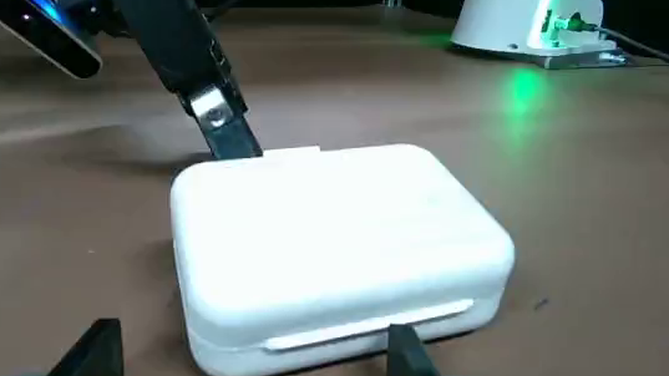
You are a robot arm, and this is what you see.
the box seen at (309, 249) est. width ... 4.2in
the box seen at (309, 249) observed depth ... 5.8in
